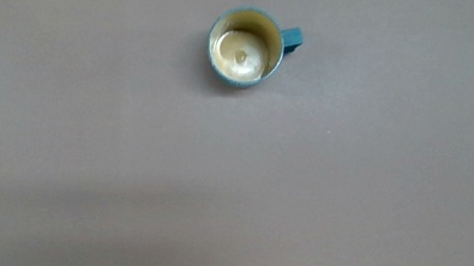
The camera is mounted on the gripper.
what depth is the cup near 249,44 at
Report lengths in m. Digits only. 0.572
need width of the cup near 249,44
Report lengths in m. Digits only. 0.089
